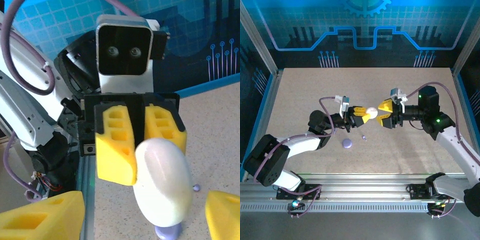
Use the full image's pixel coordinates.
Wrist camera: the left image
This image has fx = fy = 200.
the disc at (167, 234) in-plane fingertip correction: Right 4.5 centimetres, down 26.2 centimetres.
the disc at (167, 234) depth estimate: 36.1 centimetres.
